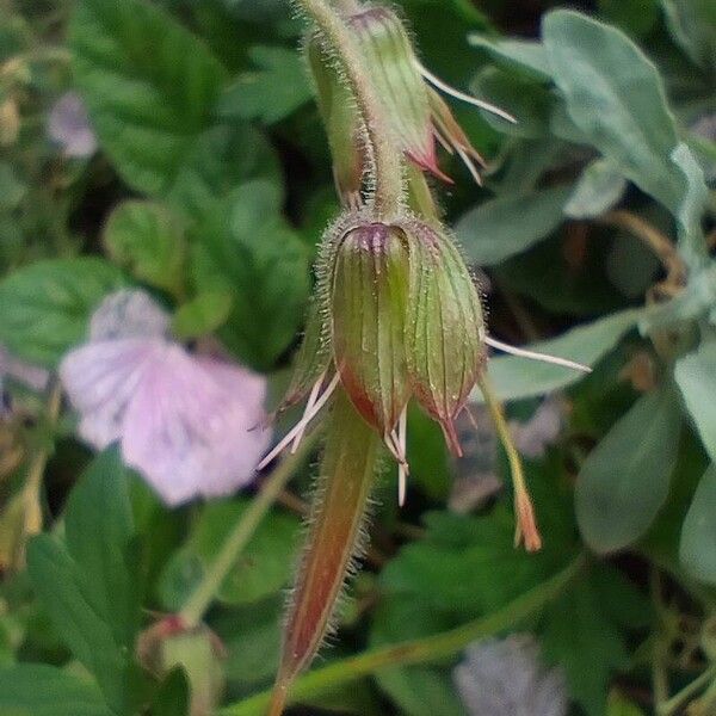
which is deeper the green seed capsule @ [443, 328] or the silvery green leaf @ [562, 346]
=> silvery green leaf
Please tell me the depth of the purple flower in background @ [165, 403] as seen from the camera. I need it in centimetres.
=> 12.2
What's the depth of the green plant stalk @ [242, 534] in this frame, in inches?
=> 4.5
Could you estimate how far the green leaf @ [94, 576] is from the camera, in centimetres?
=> 10.0
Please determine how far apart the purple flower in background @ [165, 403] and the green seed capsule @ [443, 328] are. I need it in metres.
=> 0.040
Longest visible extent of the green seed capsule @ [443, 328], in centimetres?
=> 1.1
